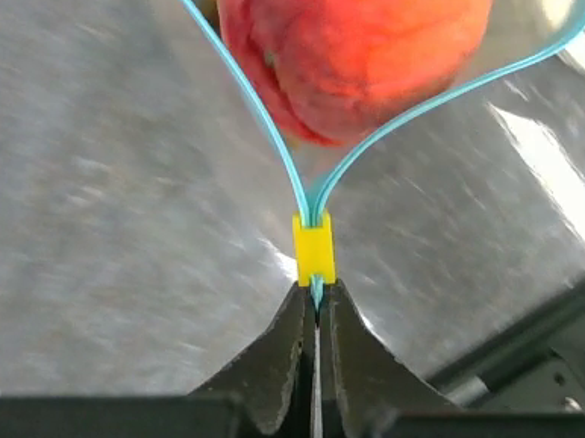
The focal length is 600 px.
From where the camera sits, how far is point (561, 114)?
1.222 feet

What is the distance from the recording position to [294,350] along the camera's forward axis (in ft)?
0.32

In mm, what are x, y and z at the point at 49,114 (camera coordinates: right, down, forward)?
(-160, -69, 399)

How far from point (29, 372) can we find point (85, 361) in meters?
0.04

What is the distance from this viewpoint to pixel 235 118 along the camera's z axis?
0.39 metres

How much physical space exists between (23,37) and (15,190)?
10.1 cm

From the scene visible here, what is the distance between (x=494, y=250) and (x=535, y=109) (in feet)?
0.31

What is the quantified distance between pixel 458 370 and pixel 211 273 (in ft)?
0.58

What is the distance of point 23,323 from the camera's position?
413 millimetres

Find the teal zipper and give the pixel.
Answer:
(249, 93)

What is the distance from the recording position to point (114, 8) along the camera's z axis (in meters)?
0.39

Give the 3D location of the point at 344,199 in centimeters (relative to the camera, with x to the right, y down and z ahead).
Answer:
(3.4, -1.3, 38.8)

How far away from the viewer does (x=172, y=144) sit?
394 millimetres

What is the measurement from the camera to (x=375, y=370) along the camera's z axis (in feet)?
0.29

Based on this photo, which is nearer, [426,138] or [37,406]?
[37,406]

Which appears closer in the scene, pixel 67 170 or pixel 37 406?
pixel 37 406

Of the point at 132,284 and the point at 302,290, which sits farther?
the point at 132,284

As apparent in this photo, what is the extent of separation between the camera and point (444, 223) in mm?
384
